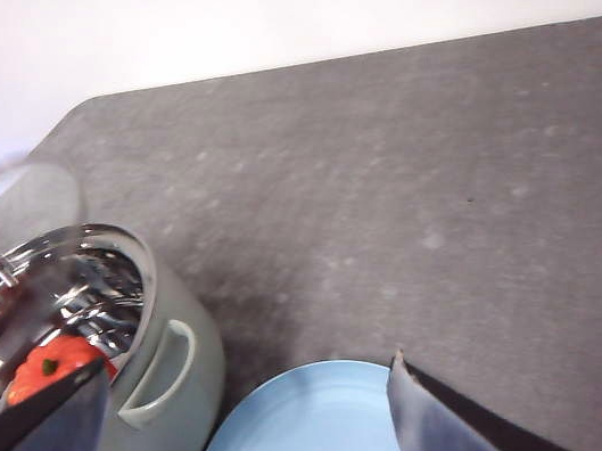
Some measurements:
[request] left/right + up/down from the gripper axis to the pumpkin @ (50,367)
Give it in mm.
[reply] 149 left, 134 down
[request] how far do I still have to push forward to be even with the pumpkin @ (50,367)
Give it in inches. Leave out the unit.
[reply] 8.6
